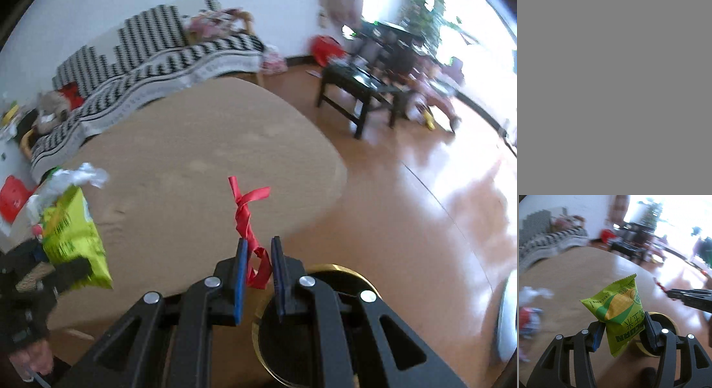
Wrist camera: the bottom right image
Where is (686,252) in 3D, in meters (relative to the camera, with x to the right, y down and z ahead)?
(2.214, -1.259, 2.039)

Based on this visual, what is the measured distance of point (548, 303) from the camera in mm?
191

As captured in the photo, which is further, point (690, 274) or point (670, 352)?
point (690, 274)

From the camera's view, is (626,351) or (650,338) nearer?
(650,338)

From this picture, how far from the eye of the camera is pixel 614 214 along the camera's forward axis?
1.664 m

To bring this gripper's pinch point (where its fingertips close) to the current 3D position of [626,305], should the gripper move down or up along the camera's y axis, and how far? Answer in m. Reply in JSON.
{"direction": "up", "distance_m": 0.020}

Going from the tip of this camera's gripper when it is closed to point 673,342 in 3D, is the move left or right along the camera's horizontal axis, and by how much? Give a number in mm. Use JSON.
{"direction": "right", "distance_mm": 33}

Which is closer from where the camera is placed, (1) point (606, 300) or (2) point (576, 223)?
(1) point (606, 300)

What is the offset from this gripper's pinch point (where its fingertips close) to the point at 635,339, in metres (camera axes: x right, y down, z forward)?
(0.027, 0.063, 0.032)

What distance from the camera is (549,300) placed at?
0.198 m

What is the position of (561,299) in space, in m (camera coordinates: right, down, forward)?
(-0.139, 0.022, 0.207)

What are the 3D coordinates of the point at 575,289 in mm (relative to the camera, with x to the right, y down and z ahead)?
(-112, -5, 238)

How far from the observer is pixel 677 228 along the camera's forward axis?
170.5 centimetres

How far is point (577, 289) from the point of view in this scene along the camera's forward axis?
24.0 cm

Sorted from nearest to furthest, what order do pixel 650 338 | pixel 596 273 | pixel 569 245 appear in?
pixel 650 338, pixel 596 273, pixel 569 245

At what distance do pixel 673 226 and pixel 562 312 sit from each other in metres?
3.063

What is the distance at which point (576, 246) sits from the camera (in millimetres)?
900

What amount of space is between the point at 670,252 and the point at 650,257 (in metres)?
1.797

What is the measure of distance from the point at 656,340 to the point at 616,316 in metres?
0.045

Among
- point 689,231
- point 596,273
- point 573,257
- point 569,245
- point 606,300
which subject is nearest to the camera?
point 606,300

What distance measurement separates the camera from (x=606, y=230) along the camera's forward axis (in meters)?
1.872

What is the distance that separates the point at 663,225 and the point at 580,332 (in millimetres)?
3078

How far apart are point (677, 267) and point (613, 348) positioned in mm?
2237

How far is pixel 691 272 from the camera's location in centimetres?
171.7

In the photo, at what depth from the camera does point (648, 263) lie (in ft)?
4.773

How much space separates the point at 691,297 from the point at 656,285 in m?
0.193

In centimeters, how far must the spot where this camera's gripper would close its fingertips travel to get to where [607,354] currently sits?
8.4
